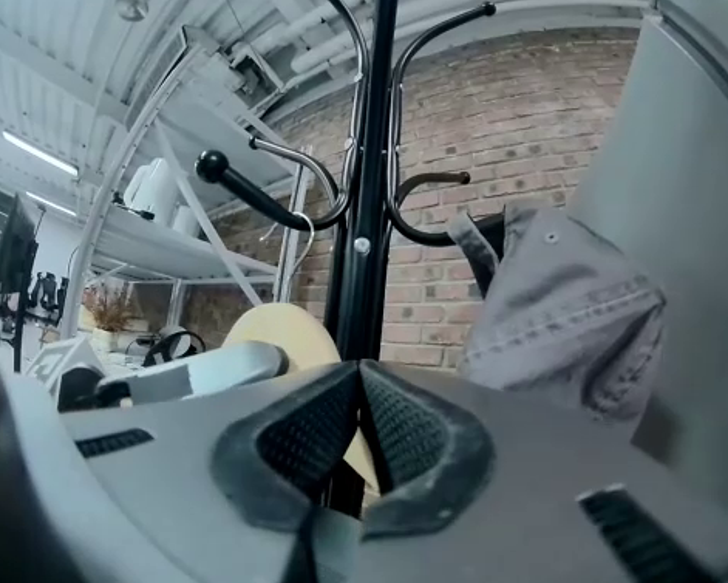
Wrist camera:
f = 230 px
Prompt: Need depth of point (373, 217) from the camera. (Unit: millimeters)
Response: 182 millimeters

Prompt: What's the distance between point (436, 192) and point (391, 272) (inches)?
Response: 12 inches

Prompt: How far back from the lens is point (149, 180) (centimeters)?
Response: 53 centimeters

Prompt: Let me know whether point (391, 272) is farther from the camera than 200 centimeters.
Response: no

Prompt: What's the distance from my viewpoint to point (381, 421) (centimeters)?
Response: 10 centimeters

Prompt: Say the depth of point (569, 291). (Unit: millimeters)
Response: 82 millimeters

